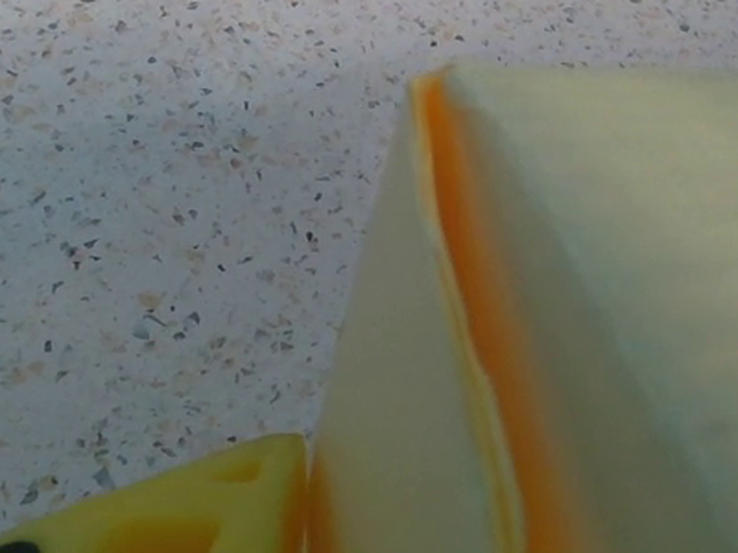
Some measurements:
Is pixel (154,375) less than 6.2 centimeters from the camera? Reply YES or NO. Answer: NO
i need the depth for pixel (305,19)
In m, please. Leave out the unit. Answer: 0.185
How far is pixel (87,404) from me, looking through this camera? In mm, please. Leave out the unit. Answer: 132
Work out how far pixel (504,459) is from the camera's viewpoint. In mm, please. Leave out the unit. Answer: 64
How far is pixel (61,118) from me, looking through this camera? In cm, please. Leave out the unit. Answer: 15.6
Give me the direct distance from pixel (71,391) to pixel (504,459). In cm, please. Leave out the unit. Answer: 9.5
